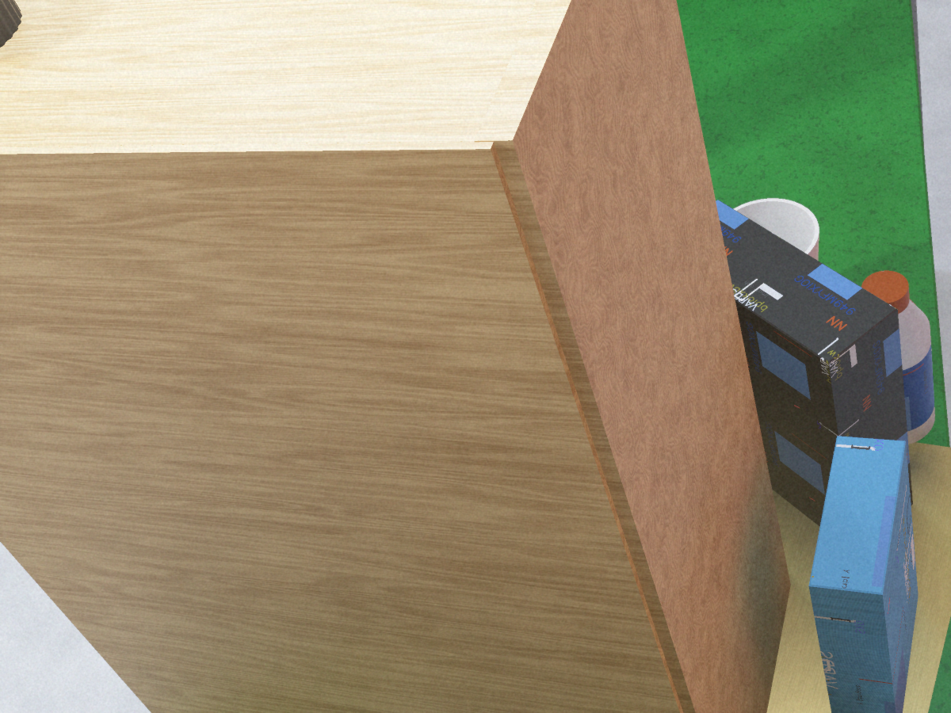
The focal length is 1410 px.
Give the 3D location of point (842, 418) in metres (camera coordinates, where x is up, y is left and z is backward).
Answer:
(-0.038, -0.223, -0.858)

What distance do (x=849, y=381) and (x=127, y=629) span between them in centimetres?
45.8

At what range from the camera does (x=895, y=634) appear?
0.815 m

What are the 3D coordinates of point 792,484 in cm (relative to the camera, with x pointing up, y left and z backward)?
(-8.8, -21.9, -97.2)

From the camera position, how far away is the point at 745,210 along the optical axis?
1.068m

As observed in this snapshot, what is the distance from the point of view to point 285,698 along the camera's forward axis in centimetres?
85.8

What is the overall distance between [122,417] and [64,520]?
0.434ft

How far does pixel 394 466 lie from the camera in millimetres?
618

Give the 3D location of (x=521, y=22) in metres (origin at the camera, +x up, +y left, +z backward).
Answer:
(0.118, -0.016, -0.497)

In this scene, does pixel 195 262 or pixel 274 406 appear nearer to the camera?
pixel 195 262

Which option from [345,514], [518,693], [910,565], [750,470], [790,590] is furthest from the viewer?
[790,590]

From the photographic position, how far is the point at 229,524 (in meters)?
0.706

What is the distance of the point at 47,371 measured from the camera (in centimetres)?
64.4

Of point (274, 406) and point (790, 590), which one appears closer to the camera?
point (274, 406)

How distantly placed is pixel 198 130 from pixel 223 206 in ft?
0.095

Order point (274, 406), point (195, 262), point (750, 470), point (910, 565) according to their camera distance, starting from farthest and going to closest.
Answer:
1. point (910, 565)
2. point (750, 470)
3. point (274, 406)
4. point (195, 262)

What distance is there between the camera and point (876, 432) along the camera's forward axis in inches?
35.06

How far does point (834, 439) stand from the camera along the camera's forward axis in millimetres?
873

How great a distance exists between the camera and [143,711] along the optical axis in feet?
5.949

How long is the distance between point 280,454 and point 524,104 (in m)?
0.240

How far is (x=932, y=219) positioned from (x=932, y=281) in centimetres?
97.5

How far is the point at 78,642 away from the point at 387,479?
142.3 cm
